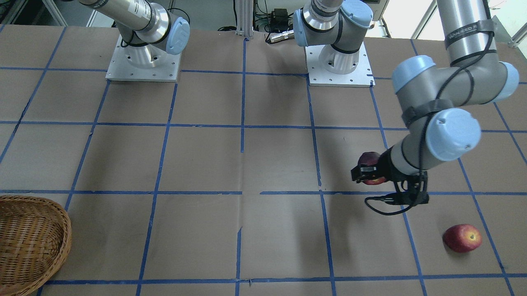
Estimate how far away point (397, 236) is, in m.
0.808
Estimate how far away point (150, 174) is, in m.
0.870
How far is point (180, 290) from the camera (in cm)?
71.6
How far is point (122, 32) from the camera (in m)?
0.953
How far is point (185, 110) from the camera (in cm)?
99.2
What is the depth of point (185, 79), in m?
1.058
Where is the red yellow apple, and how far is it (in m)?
(460, 238), 0.758 m
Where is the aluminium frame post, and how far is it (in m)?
(244, 8), 1.085 m
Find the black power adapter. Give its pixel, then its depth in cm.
(279, 16), 222.3 cm
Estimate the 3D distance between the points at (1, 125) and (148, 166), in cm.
51.6
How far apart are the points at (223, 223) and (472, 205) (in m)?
0.745
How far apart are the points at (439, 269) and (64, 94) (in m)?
1.295
